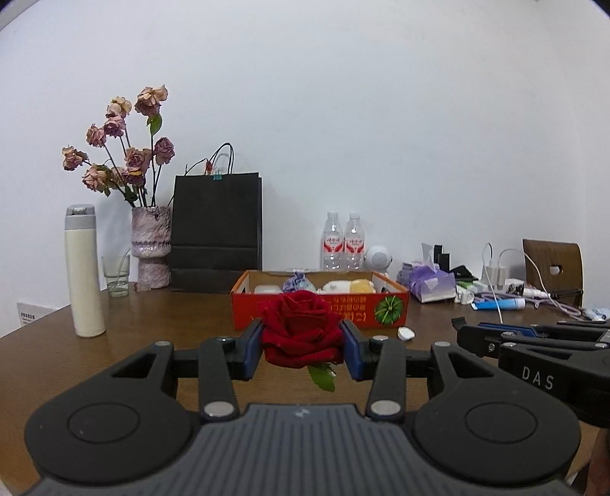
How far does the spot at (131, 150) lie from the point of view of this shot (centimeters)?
59.6 cm.
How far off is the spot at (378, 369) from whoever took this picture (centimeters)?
8.1 cm.
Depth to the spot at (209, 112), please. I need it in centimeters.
79.5 cm.
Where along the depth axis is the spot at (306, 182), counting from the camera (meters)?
0.841 m.
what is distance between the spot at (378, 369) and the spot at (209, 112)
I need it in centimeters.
92.9 cm.
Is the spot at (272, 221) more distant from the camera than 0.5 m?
Yes.
